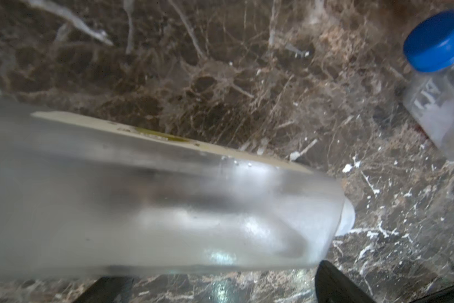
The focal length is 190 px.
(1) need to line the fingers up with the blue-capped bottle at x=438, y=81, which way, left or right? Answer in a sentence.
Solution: To line up with the blue-capped bottle at x=438, y=81, the gripper must shift right.
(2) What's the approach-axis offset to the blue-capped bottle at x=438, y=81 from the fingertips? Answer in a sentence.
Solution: Looking down the gripper's axis, the fingertips are behind the blue-capped bottle at x=438, y=81 by 129 mm.
